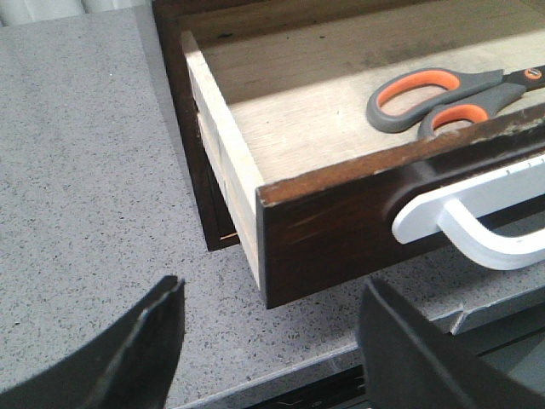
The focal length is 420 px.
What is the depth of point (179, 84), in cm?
23.6
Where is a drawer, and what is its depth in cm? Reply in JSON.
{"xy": [273, 80], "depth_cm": 30.1}
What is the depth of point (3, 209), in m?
0.39
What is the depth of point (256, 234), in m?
0.16
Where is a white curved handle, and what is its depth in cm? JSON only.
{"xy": [496, 251], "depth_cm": 15.7}
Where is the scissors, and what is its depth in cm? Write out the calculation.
Pixel: (473, 97)
Opposite edges: (368, 103), (514, 100)
Size in the image = sqrt((514 - 368)^2 + (103 - 100)^2) = 146 px
Actual size ≈ 9.4 cm
Depth = focal length * actual size / size in the image = 420 * 9.4 / 146 = 27.0 cm
